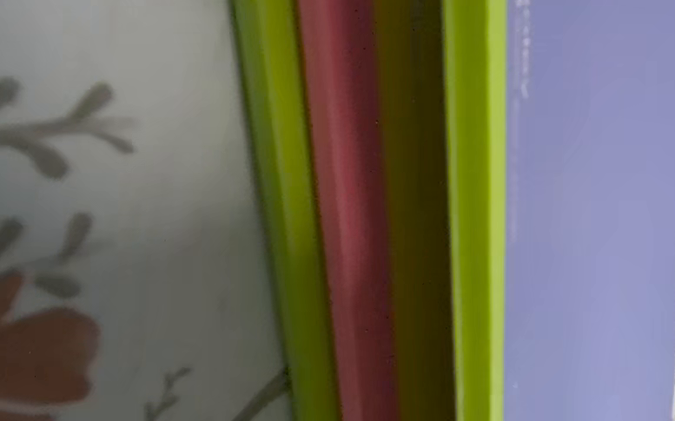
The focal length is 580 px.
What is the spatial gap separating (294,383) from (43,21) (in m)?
0.06

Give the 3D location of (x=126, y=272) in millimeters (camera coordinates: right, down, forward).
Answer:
(-24, 7, 79)

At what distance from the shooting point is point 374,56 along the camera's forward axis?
83 mm

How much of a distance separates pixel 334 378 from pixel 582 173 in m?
0.07

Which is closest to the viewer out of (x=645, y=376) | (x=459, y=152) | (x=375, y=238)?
(x=459, y=152)

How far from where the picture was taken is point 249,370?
91 millimetres

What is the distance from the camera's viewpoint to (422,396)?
99 mm

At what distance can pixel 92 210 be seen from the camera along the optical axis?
0.247ft

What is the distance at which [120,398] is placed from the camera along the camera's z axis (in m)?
0.08

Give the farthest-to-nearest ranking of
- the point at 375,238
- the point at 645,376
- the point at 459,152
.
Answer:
the point at 645,376
the point at 375,238
the point at 459,152

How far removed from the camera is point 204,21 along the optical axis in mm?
81

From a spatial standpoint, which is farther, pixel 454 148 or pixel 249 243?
pixel 249 243

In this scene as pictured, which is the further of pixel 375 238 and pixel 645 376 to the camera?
pixel 645 376

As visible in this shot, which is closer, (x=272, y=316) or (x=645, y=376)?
(x=272, y=316)

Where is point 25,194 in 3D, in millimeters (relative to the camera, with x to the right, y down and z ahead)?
(-31, -1, 71)

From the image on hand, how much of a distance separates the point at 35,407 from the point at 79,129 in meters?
0.03

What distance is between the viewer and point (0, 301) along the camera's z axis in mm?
71

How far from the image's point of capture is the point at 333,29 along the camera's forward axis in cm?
7.8

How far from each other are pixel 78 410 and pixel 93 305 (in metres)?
0.01

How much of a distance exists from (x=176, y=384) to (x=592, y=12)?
0.10 meters

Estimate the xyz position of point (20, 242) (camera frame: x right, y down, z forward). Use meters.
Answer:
(-0.032, 0.004, 0.071)

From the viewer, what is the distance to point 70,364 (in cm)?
7.6
